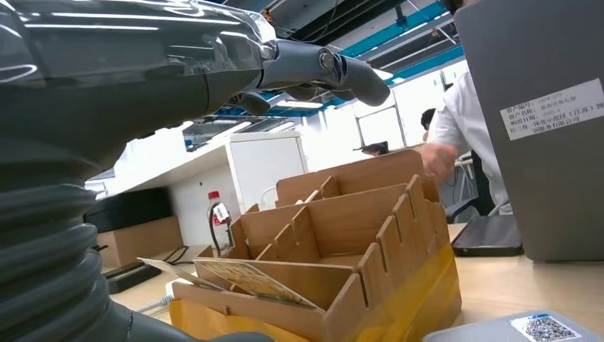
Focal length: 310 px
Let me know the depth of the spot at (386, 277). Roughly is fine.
The camera is 18 cm from the spot at (386, 277).
